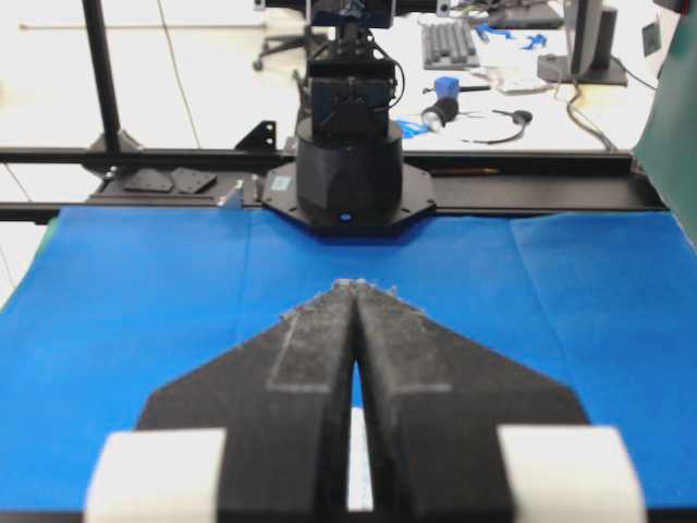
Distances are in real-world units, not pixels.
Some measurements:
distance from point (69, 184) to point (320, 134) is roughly 36.4 centimeters
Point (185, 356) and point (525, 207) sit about 43.1 centimeters from each other.
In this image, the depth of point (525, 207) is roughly 81.1 centimeters.
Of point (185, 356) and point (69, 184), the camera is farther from point (69, 184).
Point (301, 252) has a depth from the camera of 72.9 centimeters.
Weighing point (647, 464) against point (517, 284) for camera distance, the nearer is point (647, 464).
